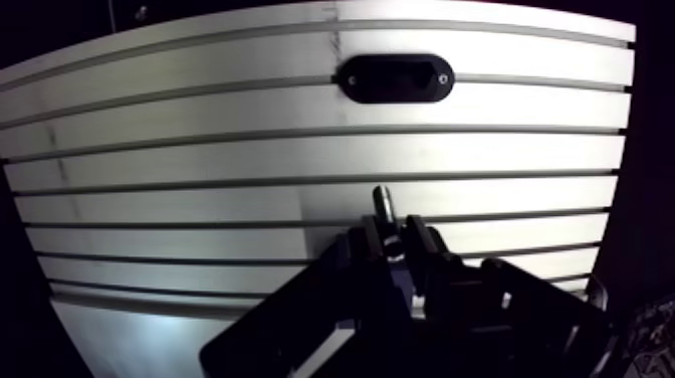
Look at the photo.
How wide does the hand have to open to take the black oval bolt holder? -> Approximately 45 mm
